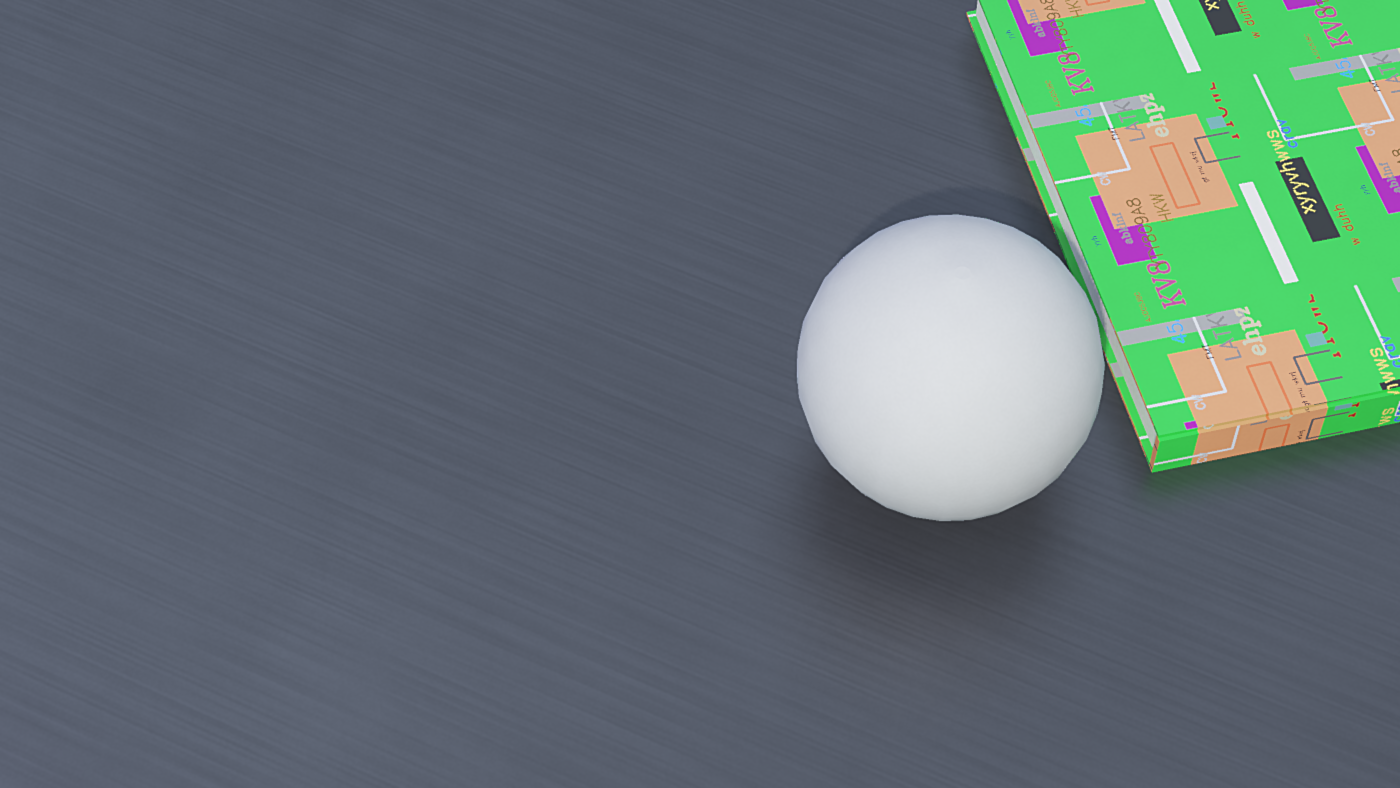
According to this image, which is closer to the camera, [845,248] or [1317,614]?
[1317,614]

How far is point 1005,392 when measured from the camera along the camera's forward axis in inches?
23.22

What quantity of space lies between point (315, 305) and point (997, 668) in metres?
0.183

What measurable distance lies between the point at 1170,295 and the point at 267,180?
0.219 metres

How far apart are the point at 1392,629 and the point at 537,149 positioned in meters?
0.235

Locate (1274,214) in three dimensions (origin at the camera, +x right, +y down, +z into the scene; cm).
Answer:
(13.6, -4.2, 67.3)

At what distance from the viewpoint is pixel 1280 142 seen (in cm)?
68.6

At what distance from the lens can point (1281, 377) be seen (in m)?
0.646

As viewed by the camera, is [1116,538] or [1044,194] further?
[1044,194]

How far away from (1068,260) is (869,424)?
0.347ft

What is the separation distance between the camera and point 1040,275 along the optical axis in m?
0.600

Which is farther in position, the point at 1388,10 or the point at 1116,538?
the point at 1388,10

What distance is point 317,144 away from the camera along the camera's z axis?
0.701m

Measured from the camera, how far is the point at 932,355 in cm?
58.9

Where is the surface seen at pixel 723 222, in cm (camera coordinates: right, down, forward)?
(0.6, -4.1, 68.8)

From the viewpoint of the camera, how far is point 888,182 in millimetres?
695

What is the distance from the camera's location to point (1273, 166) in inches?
26.85

